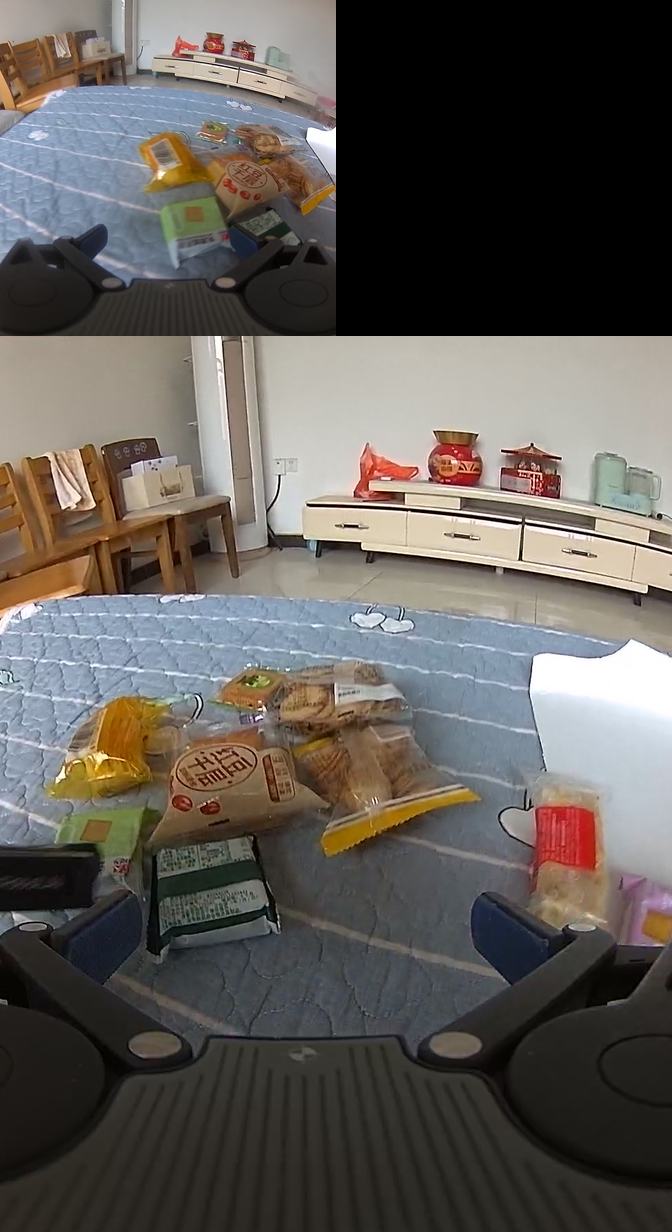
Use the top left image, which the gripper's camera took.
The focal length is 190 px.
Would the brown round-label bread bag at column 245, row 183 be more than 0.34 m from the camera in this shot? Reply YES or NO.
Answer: NO.
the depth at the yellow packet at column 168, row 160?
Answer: 18.6 cm.
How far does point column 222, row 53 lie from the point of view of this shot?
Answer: 210.5 cm.
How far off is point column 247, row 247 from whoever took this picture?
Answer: 9.8 cm.
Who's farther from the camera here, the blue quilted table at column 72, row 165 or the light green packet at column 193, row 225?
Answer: The blue quilted table.
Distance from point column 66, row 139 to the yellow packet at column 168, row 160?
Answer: 21.0 cm.
